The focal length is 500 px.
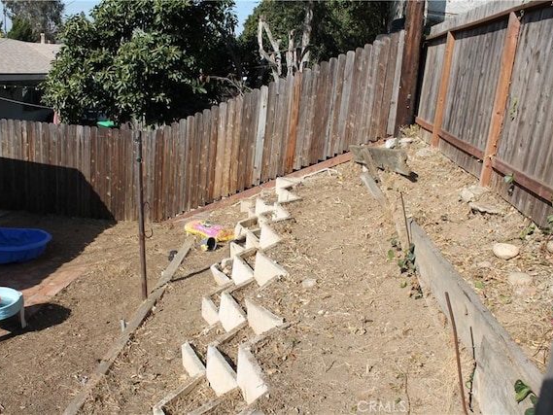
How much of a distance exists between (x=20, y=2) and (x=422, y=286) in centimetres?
7697

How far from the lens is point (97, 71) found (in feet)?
35.7

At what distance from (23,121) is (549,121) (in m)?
8.88

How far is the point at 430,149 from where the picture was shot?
661 centimetres

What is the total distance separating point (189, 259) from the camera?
22.9 feet

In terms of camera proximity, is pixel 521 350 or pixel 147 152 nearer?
pixel 521 350

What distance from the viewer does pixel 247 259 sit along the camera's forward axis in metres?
5.73

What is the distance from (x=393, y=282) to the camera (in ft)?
13.7

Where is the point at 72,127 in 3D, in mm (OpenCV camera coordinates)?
(-3663, -1430, 9008)

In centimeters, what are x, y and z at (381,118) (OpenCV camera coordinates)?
(164, -140, 790)

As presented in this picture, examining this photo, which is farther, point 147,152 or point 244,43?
point 244,43

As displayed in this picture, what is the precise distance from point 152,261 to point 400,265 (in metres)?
4.18

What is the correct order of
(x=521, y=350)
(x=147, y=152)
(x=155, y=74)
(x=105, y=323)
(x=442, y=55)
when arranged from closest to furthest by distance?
1. (x=521, y=350)
2. (x=105, y=323)
3. (x=442, y=55)
4. (x=147, y=152)
5. (x=155, y=74)

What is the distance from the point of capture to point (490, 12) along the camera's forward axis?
4.94 metres

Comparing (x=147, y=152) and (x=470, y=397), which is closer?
(x=470, y=397)

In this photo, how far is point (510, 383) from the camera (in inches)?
94.1

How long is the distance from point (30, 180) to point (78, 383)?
605cm

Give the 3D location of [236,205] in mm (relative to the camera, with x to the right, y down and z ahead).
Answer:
(-667, -32, 8431)

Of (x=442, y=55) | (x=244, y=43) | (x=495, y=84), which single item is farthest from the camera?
(x=244, y=43)

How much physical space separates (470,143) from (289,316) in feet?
9.12

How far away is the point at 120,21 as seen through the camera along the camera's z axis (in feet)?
36.3

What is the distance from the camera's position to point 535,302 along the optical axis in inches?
124

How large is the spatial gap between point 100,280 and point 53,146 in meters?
3.66
